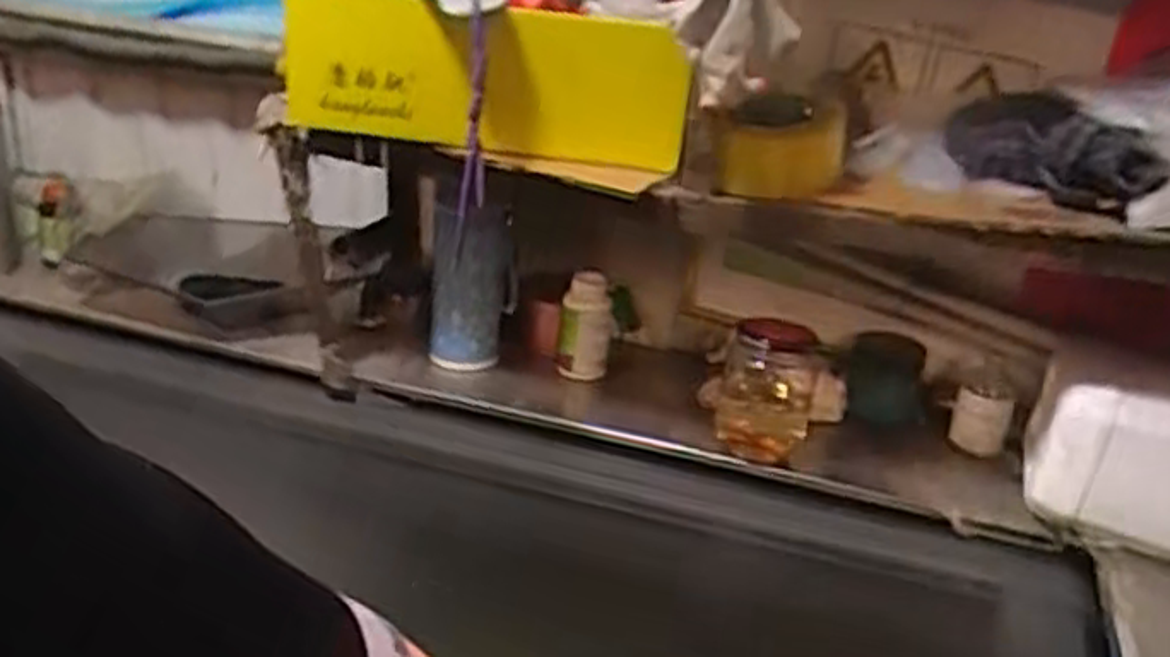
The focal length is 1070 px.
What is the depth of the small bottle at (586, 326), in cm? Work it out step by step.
Edge pixels: (592, 270), (581, 381)
Actual span ≈ 11.6 cm
Span in pixels = √((592 − 581)² + (381 − 270)²) = 112 px
Depth = focal length × actual span ÷ span in pixels = 1070 × 11.6 ÷ 112 = 110.8 cm
